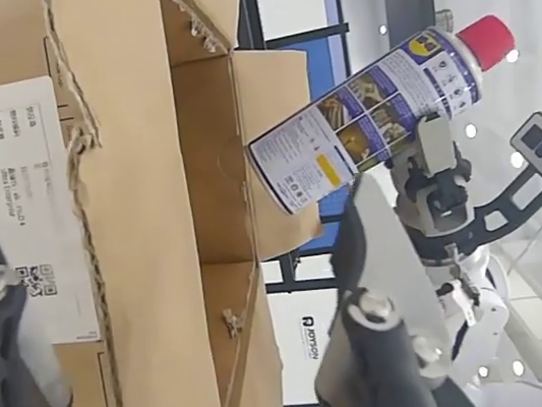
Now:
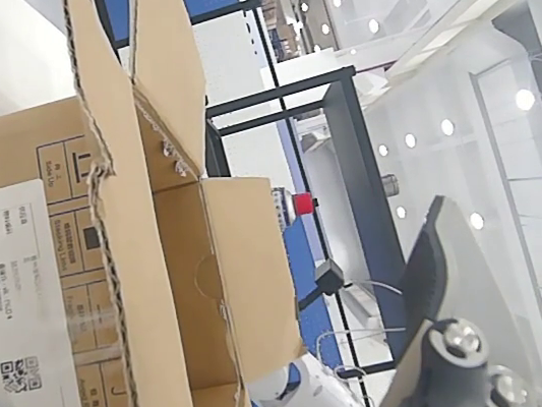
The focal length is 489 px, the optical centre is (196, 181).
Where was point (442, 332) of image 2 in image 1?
on the gripper
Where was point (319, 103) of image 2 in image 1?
out of view
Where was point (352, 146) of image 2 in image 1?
out of view
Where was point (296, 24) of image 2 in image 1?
out of view
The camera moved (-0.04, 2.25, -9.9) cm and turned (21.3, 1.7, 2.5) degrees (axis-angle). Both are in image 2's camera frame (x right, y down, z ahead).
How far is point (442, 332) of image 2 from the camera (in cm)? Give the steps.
Match in image 1: it moves with the camera, so can't triangulate
Depth ≈ 8.0 cm
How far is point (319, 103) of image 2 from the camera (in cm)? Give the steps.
Match in image 1: out of view, so can't triangulate
Depth ≈ 135.6 cm
